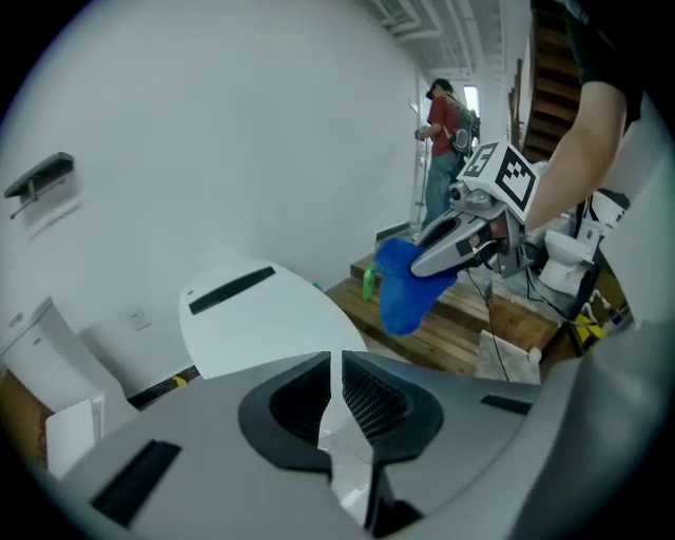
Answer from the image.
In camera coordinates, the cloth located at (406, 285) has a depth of 190 millimeters.
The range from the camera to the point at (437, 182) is 1153 millimeters.
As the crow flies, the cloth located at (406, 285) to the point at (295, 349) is 292 millimeters.
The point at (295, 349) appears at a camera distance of 345 millimeters.
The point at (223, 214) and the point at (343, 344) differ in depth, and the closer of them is the point at (343, 344).
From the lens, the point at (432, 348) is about 702 millimeters away.
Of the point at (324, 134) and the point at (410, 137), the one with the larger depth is the point at (410, 137).
